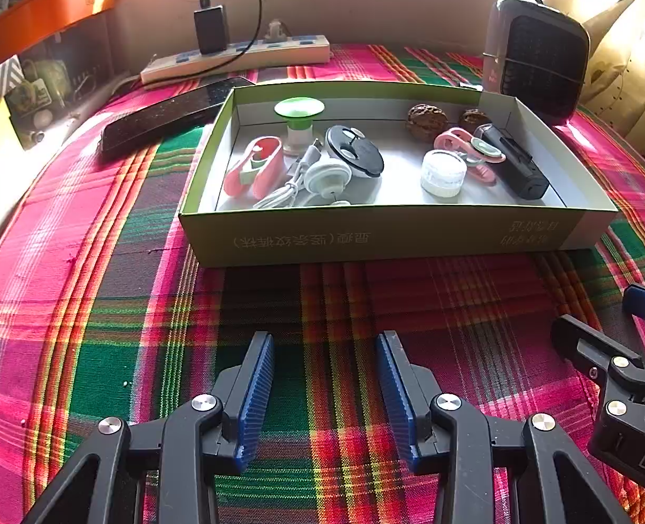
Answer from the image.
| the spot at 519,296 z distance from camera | 5.6 in. |
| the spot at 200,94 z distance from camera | 10.9 in. |
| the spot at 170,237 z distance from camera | 6.7 in. |
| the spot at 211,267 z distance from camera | 6.0 in. |
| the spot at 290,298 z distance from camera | 5.7 in. |
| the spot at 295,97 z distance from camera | 8.1 in. |
